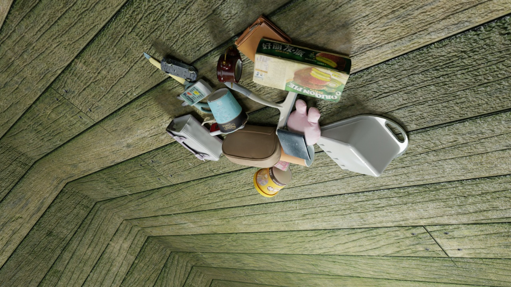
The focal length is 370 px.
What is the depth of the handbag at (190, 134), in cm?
140.9
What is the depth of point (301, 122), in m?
1.102
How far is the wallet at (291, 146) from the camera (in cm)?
117.6
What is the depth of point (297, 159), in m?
1.232
